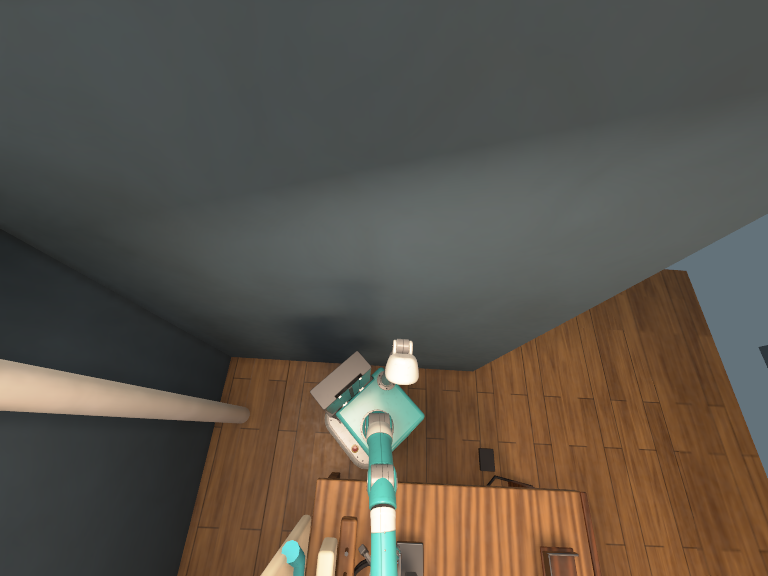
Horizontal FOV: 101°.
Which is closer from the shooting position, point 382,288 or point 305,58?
point 305,58

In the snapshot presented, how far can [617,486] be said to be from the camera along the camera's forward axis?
7.175ft

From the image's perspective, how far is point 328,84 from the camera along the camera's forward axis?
46.0 centimetres

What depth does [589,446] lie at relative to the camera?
2.281m

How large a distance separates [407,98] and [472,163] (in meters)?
0.175

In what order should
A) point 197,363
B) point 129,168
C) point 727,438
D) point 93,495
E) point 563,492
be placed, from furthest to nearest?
point 727,438 → point 197,363 → point 563,492 → point 93,495 → point 129,168

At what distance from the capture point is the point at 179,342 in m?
1.722

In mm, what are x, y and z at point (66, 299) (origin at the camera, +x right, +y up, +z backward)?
(-1075, -39, -1069)

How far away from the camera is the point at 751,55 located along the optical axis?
40.0cm

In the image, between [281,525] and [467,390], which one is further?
[467,390]

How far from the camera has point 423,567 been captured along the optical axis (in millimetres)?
1344

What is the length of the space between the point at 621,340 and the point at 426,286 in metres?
2.448

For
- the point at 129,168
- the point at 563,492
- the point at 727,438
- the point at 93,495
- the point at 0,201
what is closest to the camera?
the point at 129,168

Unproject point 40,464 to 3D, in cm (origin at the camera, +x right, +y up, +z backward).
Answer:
(-111.0, -57.0, -102.0)

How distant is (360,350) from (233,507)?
4.228 ft

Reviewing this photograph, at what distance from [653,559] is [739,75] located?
9.434 ft

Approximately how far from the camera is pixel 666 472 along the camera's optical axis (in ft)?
7.354

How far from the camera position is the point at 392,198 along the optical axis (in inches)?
26.69

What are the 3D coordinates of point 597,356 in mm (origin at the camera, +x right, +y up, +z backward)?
(1733, -556, -2563)

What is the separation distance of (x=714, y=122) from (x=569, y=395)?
239.9 cm

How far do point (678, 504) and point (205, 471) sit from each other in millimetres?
3207

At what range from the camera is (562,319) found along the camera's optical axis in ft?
4.277

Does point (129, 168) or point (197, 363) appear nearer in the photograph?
point (129, 168)
